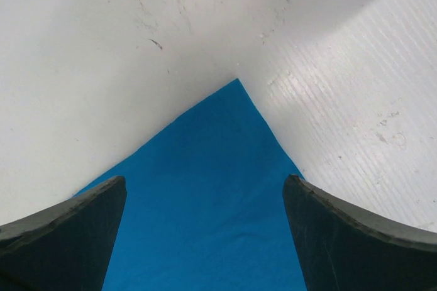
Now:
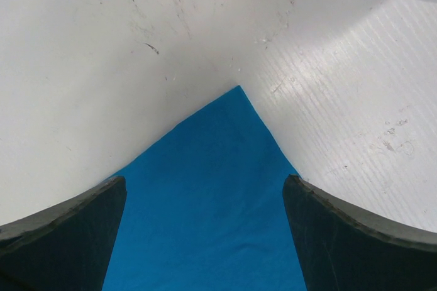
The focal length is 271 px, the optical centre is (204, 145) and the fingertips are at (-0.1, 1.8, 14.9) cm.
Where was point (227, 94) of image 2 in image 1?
[226, 87]
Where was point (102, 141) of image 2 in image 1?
[108, 132]
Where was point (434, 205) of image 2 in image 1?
[426, 195]
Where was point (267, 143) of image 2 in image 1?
[264, 134]
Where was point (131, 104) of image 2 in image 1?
[135, 97]
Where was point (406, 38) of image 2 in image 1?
[396, 33]
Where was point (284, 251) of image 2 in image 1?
[280, 240]
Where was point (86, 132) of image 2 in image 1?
[92, 123]
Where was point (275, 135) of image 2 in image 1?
[271, 126]
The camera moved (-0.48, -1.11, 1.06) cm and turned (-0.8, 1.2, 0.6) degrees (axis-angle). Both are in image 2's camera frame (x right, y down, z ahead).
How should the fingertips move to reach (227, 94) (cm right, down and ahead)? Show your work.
In image 1: (226, 87)
Lens distortion: small
Corrected for the turn = (226, 87) rotated by (0.8, -1.2, -0.6) degrees = (220, 83)
Parallax in y = 83 − 94 = -11 px
Pixels from centre = 83 − 145 = -62 px
Depth = (focal length × move down − pixels from centre × move ahead) / parallax = (271 × (-1.11) − (-62) × 1.06) / (-11) = (-300.81 − (-65.72)) / (-11) = -235.09 / (-11) = 21.4 cm
Right of the camera = (x − centre x) × depth / focal length = (227 − 204) × 21.4 / 271 = 1.8 cm
Down from the camera = (y − centre y) × depth / focal length = (94 − 145) × 21.4 / 271 = -4.0 cm
From the fingertips = (right, down, depth) − fingertips = (1.8, -4.0, 21.4) − (-0.1, 1.8, 14.9) = (1.9, -5.8, 6.5) cm
Would the fingertips close on that exact spot? no
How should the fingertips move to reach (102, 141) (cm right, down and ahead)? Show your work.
In image 1: (108, 132)
Lens distortion: small
Corrected for the turn = (108, 132) rotated by (0.8, -1.2, -0.6) degrees = (101, 129)
Parallax in y = 129 − 141 = -12 px
Pixels from centre = 129 − 145 = -16 px
Depth = (focal length × move down − pixels from centre × move ahead) / parallax = (271 × (-1.11) − (-16) × 1.06) / (-12) = (-300.81 − (-16.96)) / (-12) = -283.85 / (-12) = 23.7 cm
Right of the camera = (x − centre x) × depth / focal length = (102 − 204) × 23.7 / 271 = -8.9 cm
Down from the camera = (y − centre y) × depth / focal length = (141 − 145) × 23.7 / 271 = -0.3 cm
From the fingertips = (right, down, depth) − fingertips = (-8.9, -0.3, 23.7) − (-0.1, 1.8, 14.9) = (-8.8, -2.1, 8.8) cm
Would the fingertips close on that exact spot? no
